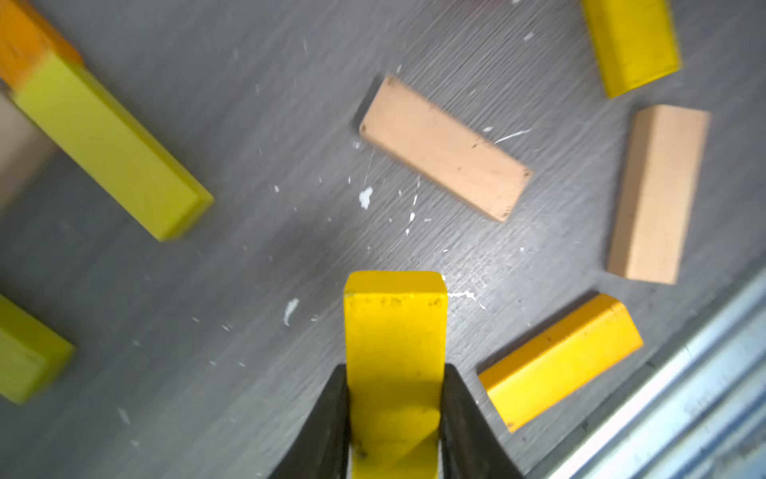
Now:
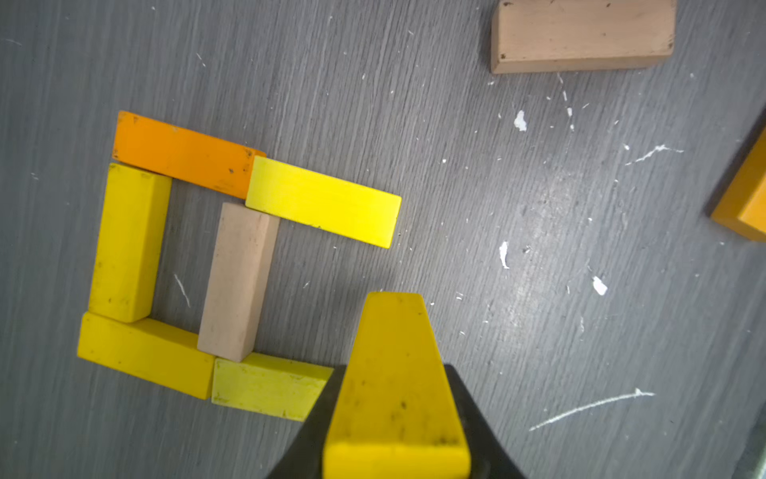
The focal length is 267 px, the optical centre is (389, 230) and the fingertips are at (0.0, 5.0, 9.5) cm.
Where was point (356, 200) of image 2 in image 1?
[143, 168]
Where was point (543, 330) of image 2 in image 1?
[293, 399]
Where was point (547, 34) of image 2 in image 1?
[412, 135]
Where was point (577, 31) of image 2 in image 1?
[439, 150]
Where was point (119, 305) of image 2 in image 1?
out of view
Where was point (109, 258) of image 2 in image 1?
out of view
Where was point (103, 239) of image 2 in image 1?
out of view
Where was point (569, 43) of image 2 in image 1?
[427, 157]
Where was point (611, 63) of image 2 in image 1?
[461, 197]
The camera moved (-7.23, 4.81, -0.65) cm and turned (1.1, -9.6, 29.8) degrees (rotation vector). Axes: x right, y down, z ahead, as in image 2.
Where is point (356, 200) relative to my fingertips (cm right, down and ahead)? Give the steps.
In image 1: (143, 168)
Lens distortion: small
Corrected for the turn = (143, 168) rotated by (-1.1, 9.6, -29.8) degrees = (217, 284)
Disparity in x = 217 - 356 = -139 px
Pixels from centre = 217 - 389 = -172 px
Depth = (focal length * move right - pixels from centre * move ahead) / disparity = (267 * (-7.23) - (-172) * (-0.65)) / (-139) = (-1930.41 - 111.8) / (-139) = -2042.21 / (-139) = 14.7 cm
Right of the camera = (x - centre x) * depth / focal length = (356 - 389) * 14.7 / 267 = -1.8 cm
Down from the camera = (y - centre y) * depth / focal length = (200 - 230) * 14.7 / 267 = -1.7 cm
Offset = (right, down, depth) - fingertips = (-1.8, -1.7, 14.7) - (0.0, 5.0, 9.5) = (-1.8, -6.7, 5.2) cm
Would the fingertips close on that exact spot? no
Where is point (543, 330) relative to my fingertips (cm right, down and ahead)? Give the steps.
In image 1: (293, 399)
Lens distortion: small
Corrected for the turn = (293, 399) rotated by (-1.1, 9.6, -29.8) degrees = (434, 417)
Disparity in x = 434 - 543 = -109 px
Pixels from centre = 434 - 389 = 45 px
Depth = (focal length * move right - pixels from centre * move ahead) / disparity = (267 * (-7.23) - 45 * (-0.65)) / (-109) = (-1930.41 - (-29.25)) / (-109) = -1901.16 / (-109) = 17.4 cm
Right of the camera ≈ 10.0 cm
Down from the camera ≈ 6.1 cm
Offset = (right, down, depth) - fingertips = (10.0, 6.1, 17.4) - (0.0, 5.0, 9.5) = (10.0, 1.1, 7.9) cm
Would the fingertips close on that exact spot? no
